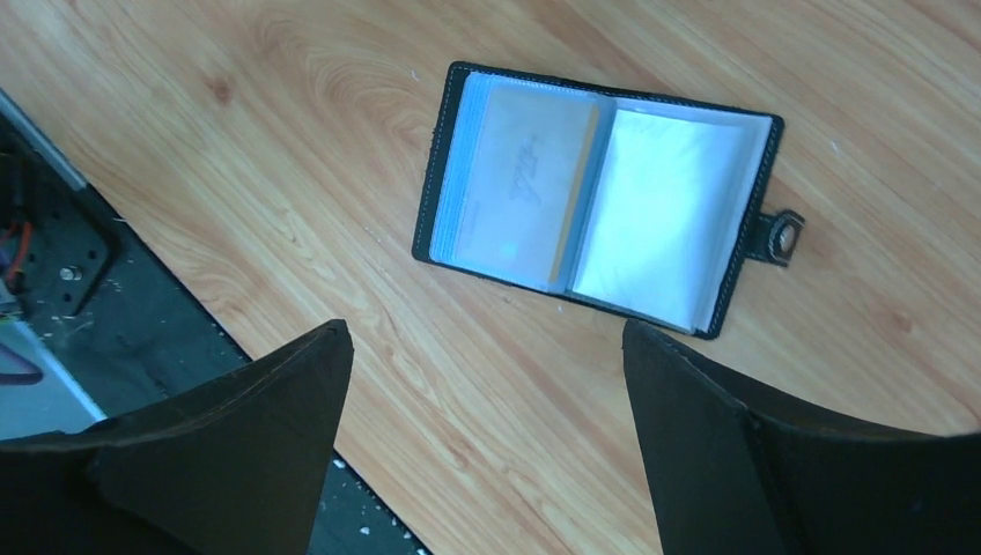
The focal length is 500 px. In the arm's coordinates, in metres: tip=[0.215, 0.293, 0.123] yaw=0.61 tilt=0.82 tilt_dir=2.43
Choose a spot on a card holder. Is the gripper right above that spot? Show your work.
Card holder: pixel (594, 190)
Where the gripper would land: (531, 292)
Offset right in the picture ≈ 0.031 m
Offset up in the picture ≈ 0.049 m
Picture right, in the arm's axes = (cos(yaw), sin(yaw)) = (cos(0.61), sin(0.61)) = (0.820, 0.573)
Picture up, in the arm's axes = (-sin(yaw), cos(yaw)) = (-0.573, 0.820)
Move = offset right * picture right + offset up * picture up = 0.031 * (0.820, 0.573) + 0.049 * (-0.573, 0.820) = (-0.003, 0.058) m
Goal = tip + move = (0.215, 0.293) + (-0.003, 0.058) = (0.212, 0.351) m
Distance to move = sqrt((-0.003)^2 + 0.058^2) = 0.058 m
Lined up (within 0.02 m)? 0.058 >= 0.02, so no
